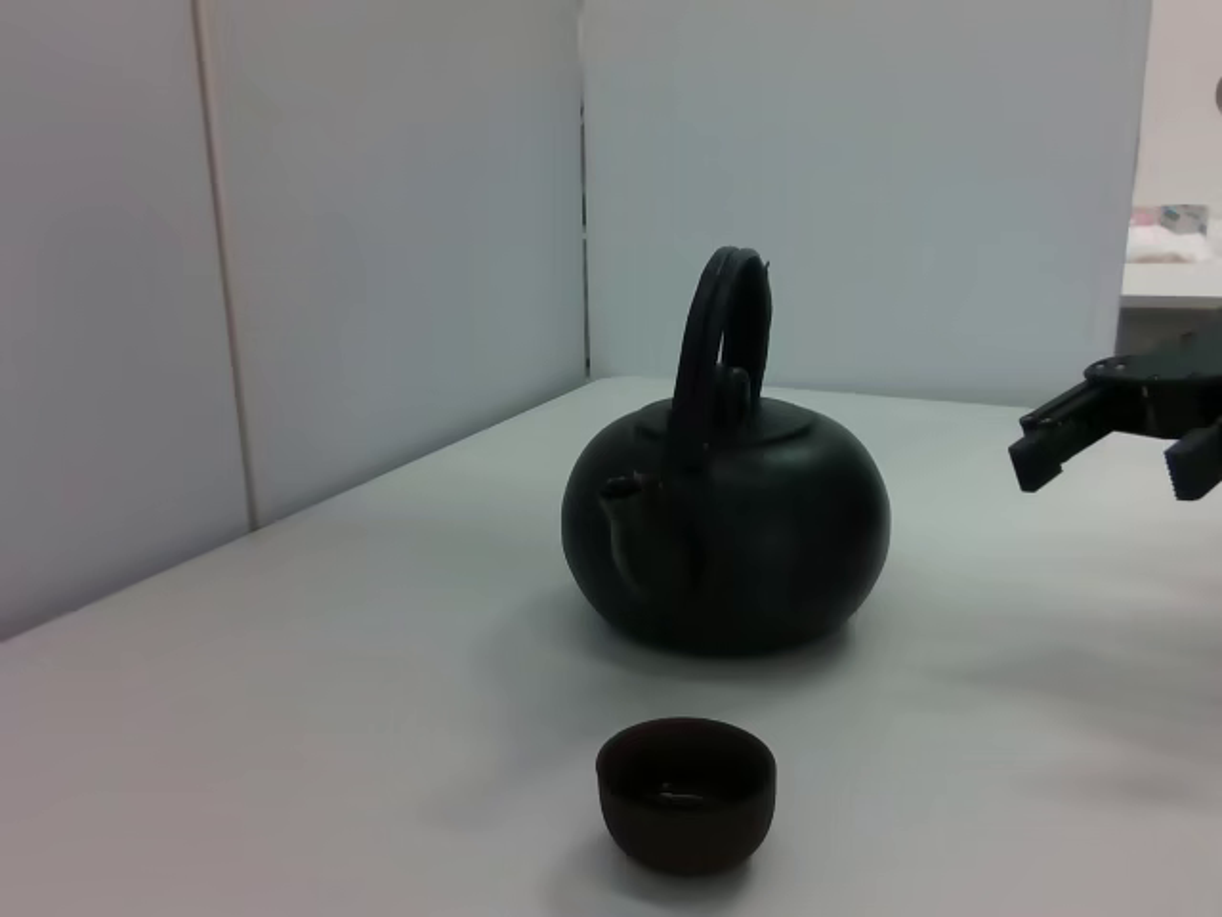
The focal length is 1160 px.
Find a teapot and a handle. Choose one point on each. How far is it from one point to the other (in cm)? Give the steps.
Teapot: at (728, 514), depth ≈ 41.8 cm
Handle: at (732, 306), depth ≈ 43.6 cm
Gap across the image ≈ 7.7 cm
Depth gap = 43.6 − 41.8 = 1.8 cm
Distance = √(gap across the image² + depth gap²) = √(7.7² + 1.8²) = 7.9 cm
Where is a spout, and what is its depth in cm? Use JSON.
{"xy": [652, 553], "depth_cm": 39.7}
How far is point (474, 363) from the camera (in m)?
0.806
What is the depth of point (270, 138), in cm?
60.4
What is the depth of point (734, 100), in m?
0.869
